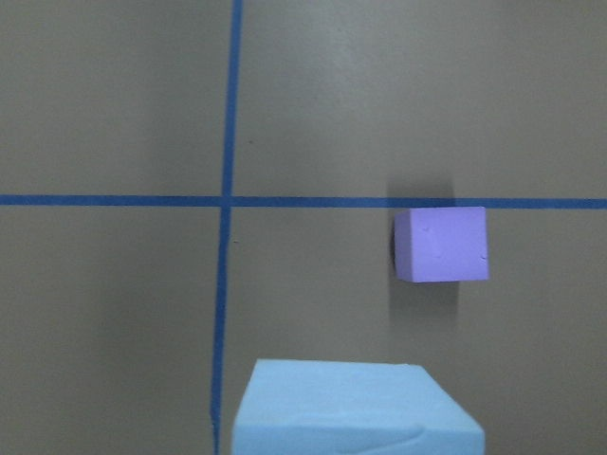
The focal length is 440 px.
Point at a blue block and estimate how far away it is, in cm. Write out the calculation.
Position in the image: (302, 407)
Endpoints: (240, 407), (459, 407)
Apparent span = 459 - 240 = 219 px
Actual span ≈ 6.6 cm
Depth = focal length · actual span / apparent span = 440 · 6.6 / 219 = 13.3 cm
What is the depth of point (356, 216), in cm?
42.0
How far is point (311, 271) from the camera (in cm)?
41.6
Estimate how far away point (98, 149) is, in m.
0.418
